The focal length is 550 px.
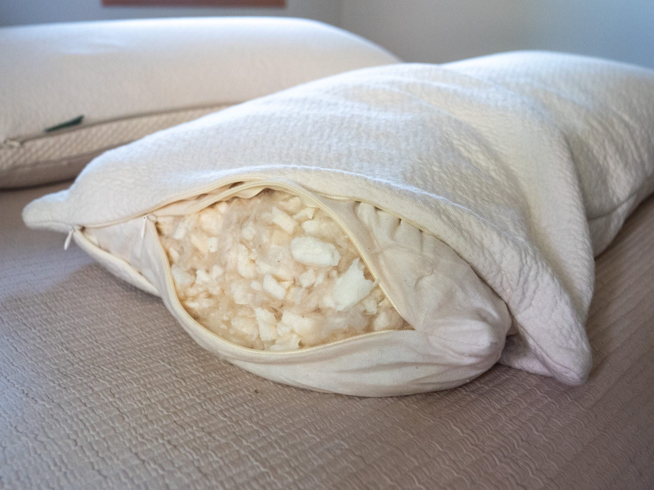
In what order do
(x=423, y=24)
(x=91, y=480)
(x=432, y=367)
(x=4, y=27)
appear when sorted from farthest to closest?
(x=423, y=24) → (x=4, y=27) → (x=432, y=367) → (x=91, y=480)

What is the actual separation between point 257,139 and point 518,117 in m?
0.38

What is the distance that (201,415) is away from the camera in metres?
0.55

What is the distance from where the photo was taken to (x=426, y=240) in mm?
569

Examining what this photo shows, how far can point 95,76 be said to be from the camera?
1.16 meters

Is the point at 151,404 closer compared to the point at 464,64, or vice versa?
the point at 151,404

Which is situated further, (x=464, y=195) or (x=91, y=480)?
(x=464, y=195)

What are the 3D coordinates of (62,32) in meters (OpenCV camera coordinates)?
(-0.61, -0.49, 1.28)

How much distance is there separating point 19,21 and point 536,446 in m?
1.99

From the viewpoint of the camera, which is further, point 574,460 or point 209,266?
point 209,266

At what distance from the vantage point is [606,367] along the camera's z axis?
646 millimetres

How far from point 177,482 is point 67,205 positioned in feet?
1.58

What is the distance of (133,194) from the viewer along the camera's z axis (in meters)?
0.71

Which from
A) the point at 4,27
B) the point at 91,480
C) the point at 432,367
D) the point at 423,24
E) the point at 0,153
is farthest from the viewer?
the point at 423,24

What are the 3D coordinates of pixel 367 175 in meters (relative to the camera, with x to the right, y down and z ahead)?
(0.04, -0.08, 0.60)

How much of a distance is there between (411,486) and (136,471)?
241 millimetres

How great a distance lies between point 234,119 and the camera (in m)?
0.78

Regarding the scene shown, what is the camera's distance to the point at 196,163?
2.29ft

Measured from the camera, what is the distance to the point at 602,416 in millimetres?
572

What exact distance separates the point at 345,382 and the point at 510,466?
178mm

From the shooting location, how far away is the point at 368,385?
0.57 metres

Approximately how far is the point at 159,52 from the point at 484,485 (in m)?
1.15

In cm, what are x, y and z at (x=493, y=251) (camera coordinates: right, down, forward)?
(18, 1, 59)
